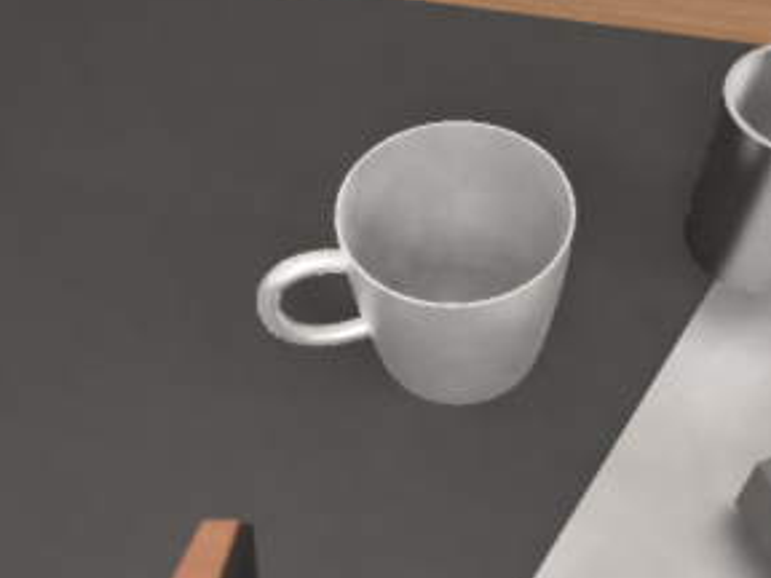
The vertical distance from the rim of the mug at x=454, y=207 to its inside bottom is 93 millimetres.
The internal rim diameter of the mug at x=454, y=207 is 95 millimetres.
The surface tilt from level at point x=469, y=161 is 87°.
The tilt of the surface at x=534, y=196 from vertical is 3°.
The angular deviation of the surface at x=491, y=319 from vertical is 2°.
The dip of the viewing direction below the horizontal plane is 55°.
